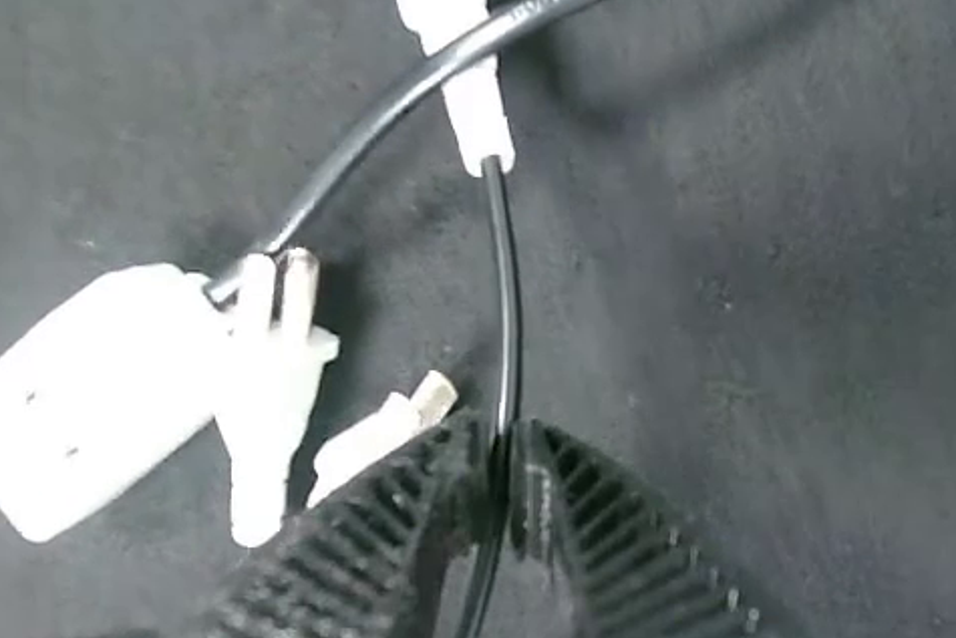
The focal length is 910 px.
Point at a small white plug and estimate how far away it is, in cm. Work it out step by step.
Position in the image: (383, 431)
Edges: (316, 473), (450, 384)
Apparent size = √((450 − 316)² + (473 − 384)²) = 161 px
Real size ≈ 2.8 cm
Distance = focal length × real size ÷ apparent size = 910 × 2.8 ÷ 161 = 15.8 cm
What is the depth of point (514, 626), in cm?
17.5
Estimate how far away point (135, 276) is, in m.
0.156
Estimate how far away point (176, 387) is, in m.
0.159
